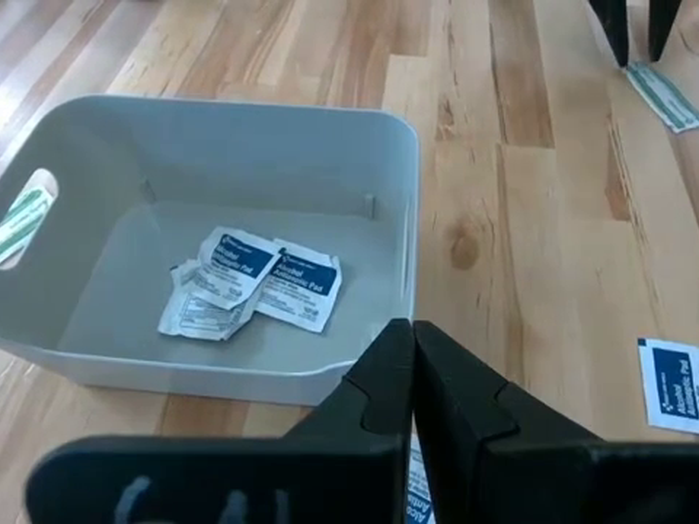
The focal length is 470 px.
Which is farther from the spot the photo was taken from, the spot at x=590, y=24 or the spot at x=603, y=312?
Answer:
The spot at x=590, y=24
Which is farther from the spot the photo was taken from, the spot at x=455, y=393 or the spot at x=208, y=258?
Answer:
The spot at x=208, y=258
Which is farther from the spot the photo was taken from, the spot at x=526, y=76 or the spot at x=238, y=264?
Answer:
The spot at x=526, y=76
